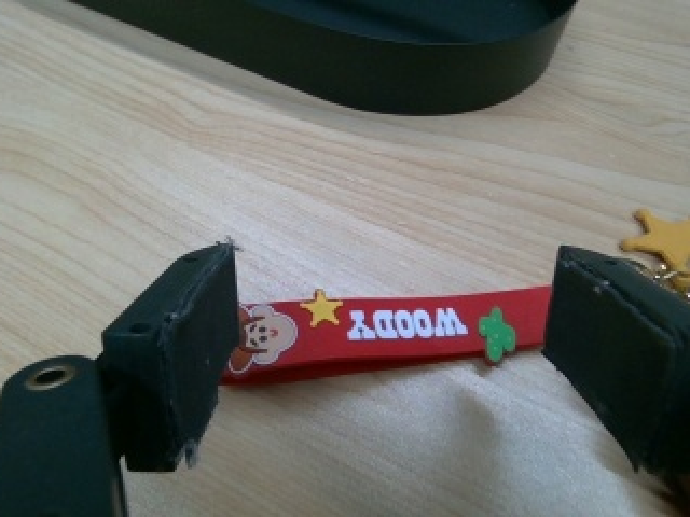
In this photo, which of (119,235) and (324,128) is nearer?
(119,235)

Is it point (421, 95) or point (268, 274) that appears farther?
point (421, 95)

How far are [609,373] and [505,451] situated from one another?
4.5 centimetres

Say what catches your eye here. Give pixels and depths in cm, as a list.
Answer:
- yellow star (678,238): 14.9 cm

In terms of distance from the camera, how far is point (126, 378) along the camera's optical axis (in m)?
0.066

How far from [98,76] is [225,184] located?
80 millimetres

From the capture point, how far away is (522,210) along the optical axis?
0.156 m

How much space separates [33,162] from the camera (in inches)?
6.23

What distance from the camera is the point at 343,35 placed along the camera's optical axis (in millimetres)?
160

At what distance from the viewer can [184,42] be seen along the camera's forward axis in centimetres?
19.9

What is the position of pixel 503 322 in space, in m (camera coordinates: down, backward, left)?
(0.017, -0.124, -0.042)

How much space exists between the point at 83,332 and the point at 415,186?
0.109 metres

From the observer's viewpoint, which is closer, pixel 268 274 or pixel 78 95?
pixel 268 274

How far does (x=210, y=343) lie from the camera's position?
80 millimetres

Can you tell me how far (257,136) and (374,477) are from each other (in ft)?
0.394

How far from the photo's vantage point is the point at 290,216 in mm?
150

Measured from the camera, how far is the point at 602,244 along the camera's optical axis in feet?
0.491

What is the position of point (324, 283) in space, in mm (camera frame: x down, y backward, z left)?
(7, -136, 6)
